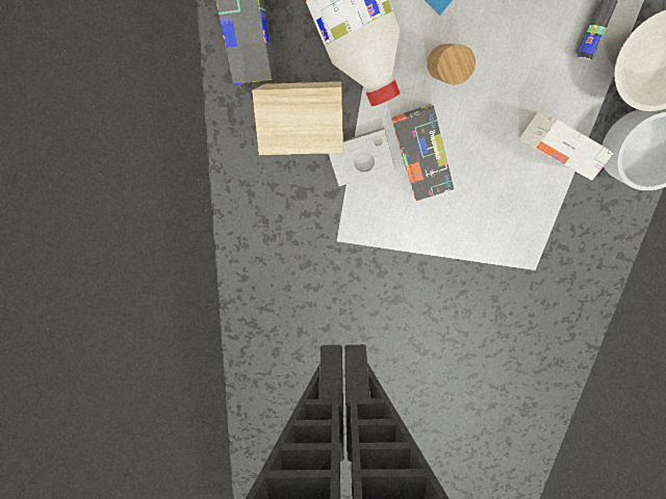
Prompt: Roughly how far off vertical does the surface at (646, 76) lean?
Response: 90°

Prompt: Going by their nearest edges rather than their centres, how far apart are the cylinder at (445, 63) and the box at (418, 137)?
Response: 0.023 metres

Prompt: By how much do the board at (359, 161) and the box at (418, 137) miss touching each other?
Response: 0.009 metres

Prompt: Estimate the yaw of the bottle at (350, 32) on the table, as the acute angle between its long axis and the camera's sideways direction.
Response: 65°

